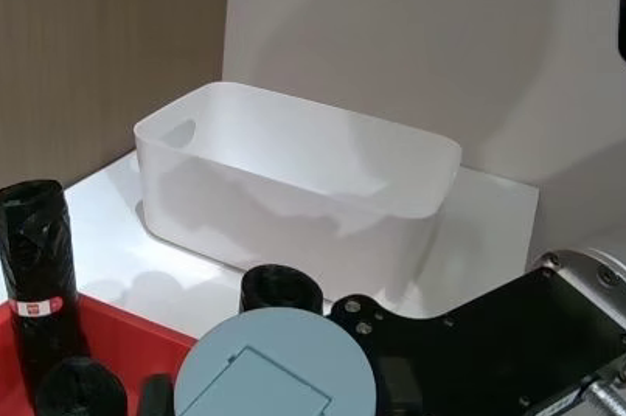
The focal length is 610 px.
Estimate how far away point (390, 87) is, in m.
0.853
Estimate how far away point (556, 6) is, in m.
0.728
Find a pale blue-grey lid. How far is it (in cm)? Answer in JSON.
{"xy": [274, 387], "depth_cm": 16.0}
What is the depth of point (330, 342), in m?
0.168
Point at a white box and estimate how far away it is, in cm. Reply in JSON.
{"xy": [288, 197], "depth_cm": 52.5}
